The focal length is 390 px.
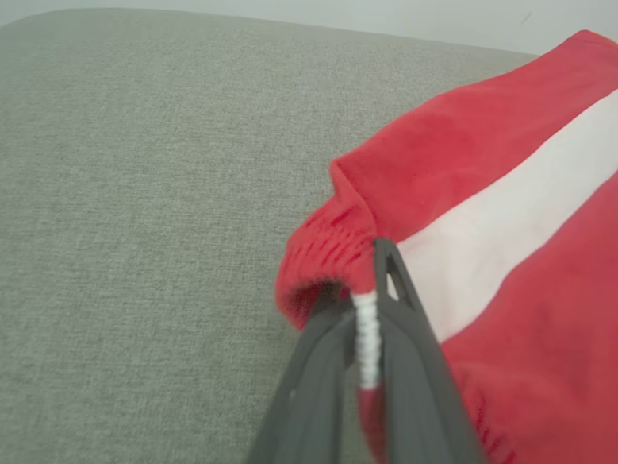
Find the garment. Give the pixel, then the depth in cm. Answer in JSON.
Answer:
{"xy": [566, 272], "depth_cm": 14.3}

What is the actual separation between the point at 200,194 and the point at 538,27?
0.576m

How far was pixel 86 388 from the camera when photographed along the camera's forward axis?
137 mm

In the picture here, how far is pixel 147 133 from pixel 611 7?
64.2 centimetres

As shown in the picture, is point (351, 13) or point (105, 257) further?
point (351, 13)

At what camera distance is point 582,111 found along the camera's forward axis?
0.685ft

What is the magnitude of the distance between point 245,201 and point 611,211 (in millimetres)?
173

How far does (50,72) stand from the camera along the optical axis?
0.917 feet

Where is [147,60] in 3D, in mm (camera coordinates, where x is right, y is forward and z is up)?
(-114, 288, 122)

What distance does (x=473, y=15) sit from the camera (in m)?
0.515

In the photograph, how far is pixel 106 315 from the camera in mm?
152

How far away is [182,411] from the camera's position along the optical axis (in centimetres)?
13.3

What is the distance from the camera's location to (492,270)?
15.0 cm

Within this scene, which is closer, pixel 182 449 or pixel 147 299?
pixel 182 449

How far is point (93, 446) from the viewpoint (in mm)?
126

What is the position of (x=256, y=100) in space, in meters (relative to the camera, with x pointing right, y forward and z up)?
(-0.032, 0.250, 0.084)

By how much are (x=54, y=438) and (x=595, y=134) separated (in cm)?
27.8

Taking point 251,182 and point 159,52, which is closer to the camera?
point 251,182
